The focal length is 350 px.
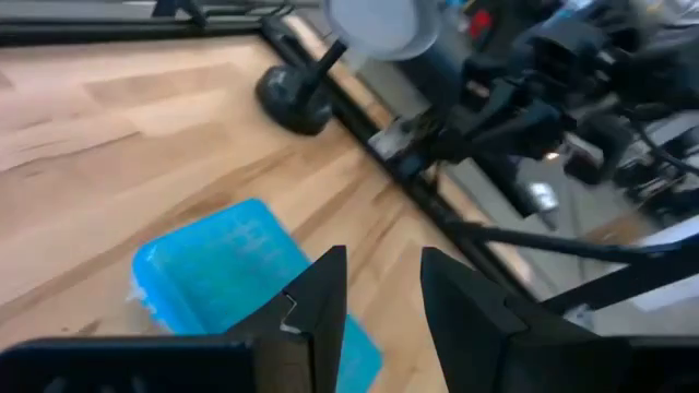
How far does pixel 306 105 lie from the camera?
1.727 ft

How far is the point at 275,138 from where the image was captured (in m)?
0.494

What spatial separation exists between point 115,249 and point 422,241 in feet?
1.327

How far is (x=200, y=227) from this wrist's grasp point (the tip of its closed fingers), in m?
0.214

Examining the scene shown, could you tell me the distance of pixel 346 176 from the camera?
53.9 centimetres

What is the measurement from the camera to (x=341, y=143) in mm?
581

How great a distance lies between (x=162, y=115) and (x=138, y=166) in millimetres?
83

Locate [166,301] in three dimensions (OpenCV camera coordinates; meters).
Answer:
(-0.125, 0.069, 0.235)

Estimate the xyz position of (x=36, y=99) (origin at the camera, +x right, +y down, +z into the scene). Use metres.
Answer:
(-0.297, -0.094, 0.329)

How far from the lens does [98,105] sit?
36.3 centimetres

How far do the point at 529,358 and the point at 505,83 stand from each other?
1.160 feet

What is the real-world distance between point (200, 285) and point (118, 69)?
0.305m

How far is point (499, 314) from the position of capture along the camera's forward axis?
0.211 ft

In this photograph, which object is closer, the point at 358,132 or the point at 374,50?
the point at 374,50

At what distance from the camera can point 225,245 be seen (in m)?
0.283

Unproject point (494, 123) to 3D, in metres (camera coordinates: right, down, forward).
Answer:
(0.134, -0.072, 0.334)

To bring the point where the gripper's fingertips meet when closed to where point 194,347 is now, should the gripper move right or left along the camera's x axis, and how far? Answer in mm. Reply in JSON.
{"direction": "left", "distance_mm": 26}

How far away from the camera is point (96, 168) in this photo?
1.068 ft

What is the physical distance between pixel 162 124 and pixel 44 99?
102 millimetres

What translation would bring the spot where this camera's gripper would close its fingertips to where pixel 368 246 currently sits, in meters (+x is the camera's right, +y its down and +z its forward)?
(0.012, 0.044, 0.371)

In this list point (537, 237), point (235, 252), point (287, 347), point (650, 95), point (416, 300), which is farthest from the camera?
point (537, 237)

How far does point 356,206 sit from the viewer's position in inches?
20.19

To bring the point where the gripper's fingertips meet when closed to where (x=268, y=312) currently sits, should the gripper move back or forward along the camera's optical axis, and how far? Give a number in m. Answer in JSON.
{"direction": "back", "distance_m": 0.044}

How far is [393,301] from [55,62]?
45.9 centimetres

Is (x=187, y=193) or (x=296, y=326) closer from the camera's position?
(x=296, y=326)

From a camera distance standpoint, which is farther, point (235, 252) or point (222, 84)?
point (222, 84)

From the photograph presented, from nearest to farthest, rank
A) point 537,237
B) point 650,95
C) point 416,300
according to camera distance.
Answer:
1. point 650,95
2. point 416,300
3. point 537,237
